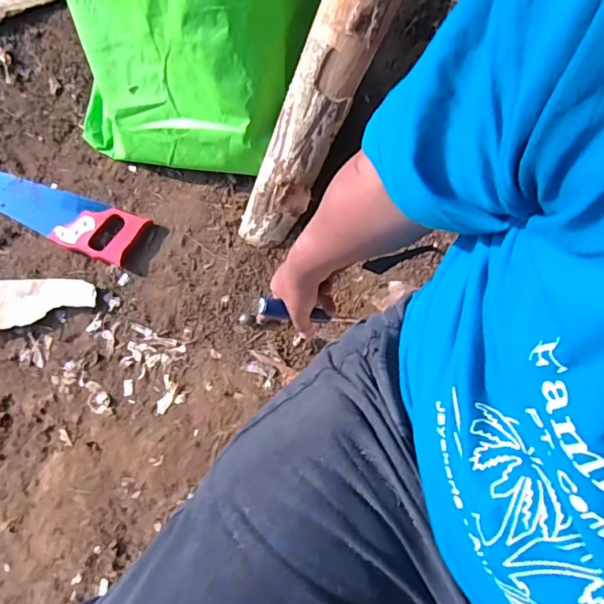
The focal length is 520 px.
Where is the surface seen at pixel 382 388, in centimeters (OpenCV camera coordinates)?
(6.2, 6.6, 42.0)

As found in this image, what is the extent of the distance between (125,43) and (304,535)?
694 mm

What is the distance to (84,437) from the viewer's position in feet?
2.65

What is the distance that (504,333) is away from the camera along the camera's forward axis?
0.869ft

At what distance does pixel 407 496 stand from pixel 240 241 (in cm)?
52.5

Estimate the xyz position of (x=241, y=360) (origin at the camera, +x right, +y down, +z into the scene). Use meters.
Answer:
(-0.096, 0.086, 0.809)

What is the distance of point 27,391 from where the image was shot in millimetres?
819

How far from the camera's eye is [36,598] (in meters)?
0.81

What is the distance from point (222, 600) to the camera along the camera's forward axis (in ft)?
1.13

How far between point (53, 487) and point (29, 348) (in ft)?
0.70

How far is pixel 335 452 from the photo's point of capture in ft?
1.29

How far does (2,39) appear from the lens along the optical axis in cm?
91.3

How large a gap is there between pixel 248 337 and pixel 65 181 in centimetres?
41.8

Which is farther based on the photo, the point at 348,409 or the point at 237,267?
the point at 237,267

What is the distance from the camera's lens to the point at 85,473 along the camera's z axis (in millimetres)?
801

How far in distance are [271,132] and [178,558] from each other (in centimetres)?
54.2

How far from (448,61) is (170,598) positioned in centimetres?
34.9

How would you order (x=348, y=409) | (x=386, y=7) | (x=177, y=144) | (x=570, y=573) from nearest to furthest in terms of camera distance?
(x=570, y=573) → (x=348, y=409) → (x=386, y=7) → (x=177, y=144)

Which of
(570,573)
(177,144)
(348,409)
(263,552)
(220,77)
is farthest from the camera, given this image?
(177,144)

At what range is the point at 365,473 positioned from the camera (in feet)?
1.28

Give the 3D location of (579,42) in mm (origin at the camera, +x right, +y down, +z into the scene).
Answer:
(81, -77, 149)

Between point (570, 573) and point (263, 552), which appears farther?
point (263, 552)

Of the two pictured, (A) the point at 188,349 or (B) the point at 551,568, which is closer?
(B) the point at 551,568
